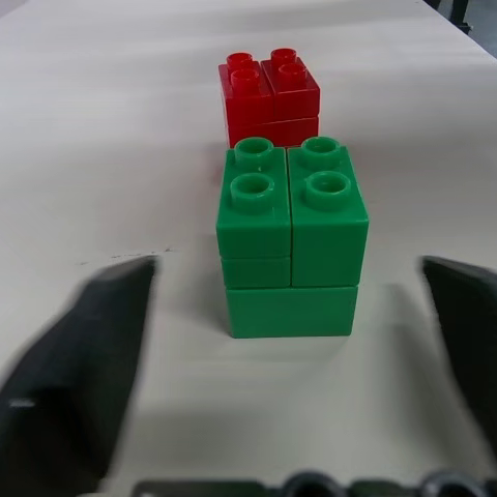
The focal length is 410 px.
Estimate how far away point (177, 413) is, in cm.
8.8
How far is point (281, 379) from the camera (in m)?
0.095
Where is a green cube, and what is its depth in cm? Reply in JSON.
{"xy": [329, 212], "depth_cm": 8.4}
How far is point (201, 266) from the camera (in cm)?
12.2
